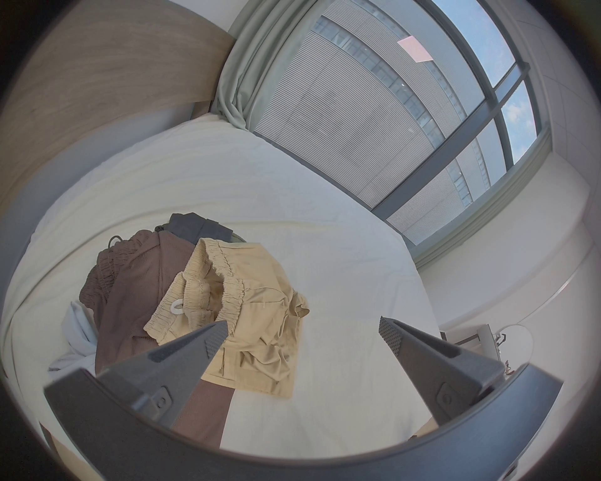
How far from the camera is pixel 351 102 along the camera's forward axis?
85.9cm

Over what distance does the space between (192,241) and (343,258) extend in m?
0.524

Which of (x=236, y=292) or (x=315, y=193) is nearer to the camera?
(x=236, y=292)

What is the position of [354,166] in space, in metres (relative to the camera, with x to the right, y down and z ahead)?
(0.436, -0.603, 1.206)

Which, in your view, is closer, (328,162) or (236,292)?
(236,292)

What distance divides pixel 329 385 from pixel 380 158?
1.437m

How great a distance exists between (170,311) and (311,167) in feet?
4.135

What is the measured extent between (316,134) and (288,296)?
1130mm

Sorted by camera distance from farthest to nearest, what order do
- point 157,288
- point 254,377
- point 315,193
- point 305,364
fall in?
point 315,193 → point 305,364 → point 254,377 → point 157,288

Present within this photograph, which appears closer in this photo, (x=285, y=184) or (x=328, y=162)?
(x=285, y=184)

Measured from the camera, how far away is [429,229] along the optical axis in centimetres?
152.6

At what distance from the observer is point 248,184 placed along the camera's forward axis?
55.0 centimetres

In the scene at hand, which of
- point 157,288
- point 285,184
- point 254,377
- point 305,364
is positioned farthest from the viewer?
point 285,184

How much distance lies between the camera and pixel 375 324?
512 millimetres

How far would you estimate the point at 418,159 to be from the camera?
1111 millimetres

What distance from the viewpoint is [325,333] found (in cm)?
38.5

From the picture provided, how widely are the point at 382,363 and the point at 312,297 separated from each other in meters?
0.342

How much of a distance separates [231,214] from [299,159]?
0.938m

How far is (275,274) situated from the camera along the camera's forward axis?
345 mm

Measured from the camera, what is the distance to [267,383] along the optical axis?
24.5cm

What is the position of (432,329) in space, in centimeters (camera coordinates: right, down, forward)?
(84.3, 56.5, 77.8)

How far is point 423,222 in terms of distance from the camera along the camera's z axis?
4.802 feet

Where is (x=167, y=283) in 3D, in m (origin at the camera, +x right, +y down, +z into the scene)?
(-0.207, 0.067, 0.207)
